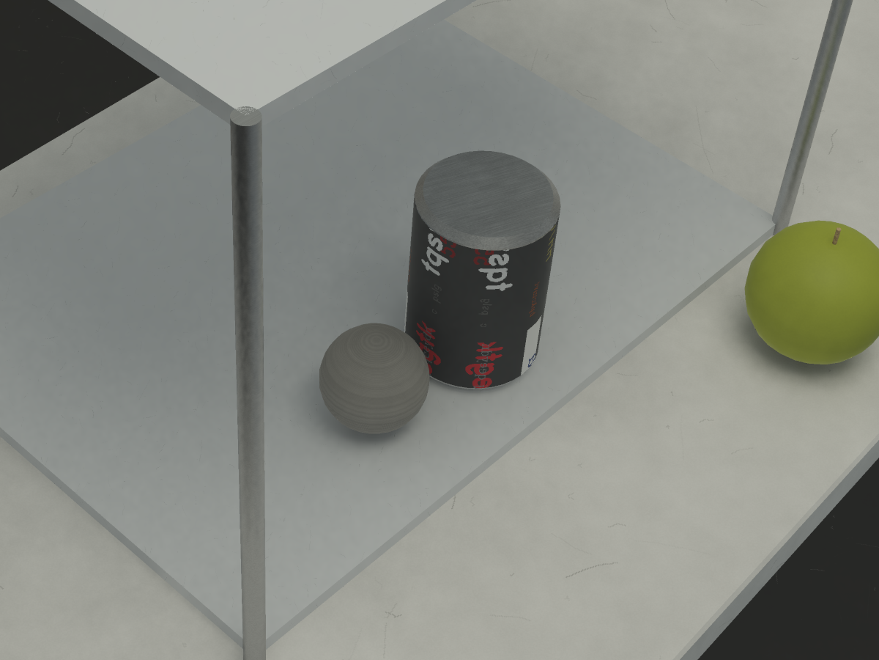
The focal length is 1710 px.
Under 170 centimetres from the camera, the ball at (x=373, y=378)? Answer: Yes
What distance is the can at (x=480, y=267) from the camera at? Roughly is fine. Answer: 85 centimetres.
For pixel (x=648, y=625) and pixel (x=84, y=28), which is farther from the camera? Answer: Pixel (x=84, y=28) is farther.
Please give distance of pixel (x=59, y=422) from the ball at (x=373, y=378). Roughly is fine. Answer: The distance is about 17 centimetres.
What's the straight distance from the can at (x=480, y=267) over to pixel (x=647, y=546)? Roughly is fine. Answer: About 16 centimetres apart.
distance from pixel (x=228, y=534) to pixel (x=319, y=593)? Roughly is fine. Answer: I get 6 centimetres.
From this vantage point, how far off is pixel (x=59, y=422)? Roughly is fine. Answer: Its depth is about 88 centimetres.
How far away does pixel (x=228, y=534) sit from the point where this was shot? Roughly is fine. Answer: Maybe 84 centimetres.
